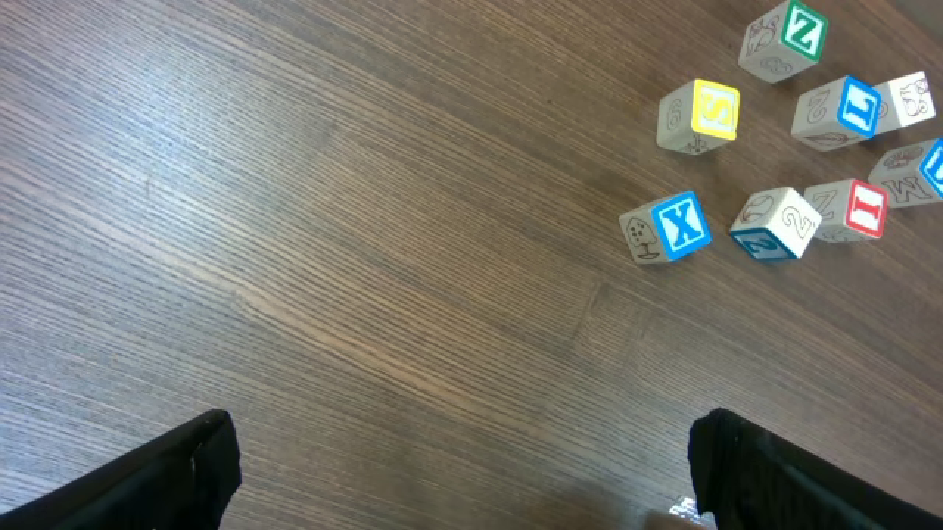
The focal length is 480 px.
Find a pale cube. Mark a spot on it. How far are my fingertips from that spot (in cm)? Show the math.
Where the fingertips would meet: pixel (466, 435), depth ≈ 9.5 cm
Pale cube: pixel (797, 223), depth ≈ 26.9 cm
Forward = object depth − fingertip depth = 26.9 − 9.5 = 17.4 cm
Right of the fingertips ≈ 18.6 cm
Down from the fingertips ≈ -5.8 cm
Total distance = √(forward² + right² + down²) = √(17.4² + 18.6² + (-5.8)²) = 26.1 cm
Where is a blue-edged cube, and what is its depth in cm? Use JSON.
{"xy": [681, 225], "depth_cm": 24.8}
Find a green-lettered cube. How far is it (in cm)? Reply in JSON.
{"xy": [803, 30], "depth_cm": 28.0}
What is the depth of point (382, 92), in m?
0.24
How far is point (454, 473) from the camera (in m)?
0.24
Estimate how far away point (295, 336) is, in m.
0.23
